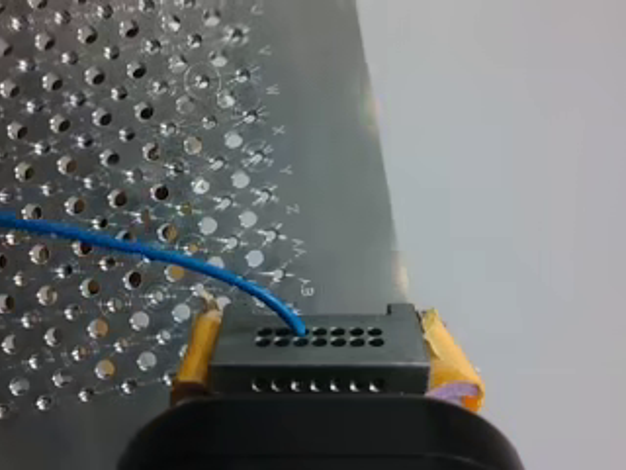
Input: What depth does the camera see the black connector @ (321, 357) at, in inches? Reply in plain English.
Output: The range from the camera to the black connector @ (321, 357) is 4.2 inches.
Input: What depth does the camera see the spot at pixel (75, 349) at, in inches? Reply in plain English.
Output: The range from the camera to the spot at pixel (75, 349) is 11.0 inches.
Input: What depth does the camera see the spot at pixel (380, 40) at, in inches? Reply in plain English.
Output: The range from the camera to the spot at pixel (380, 40) is 12.1 inches.
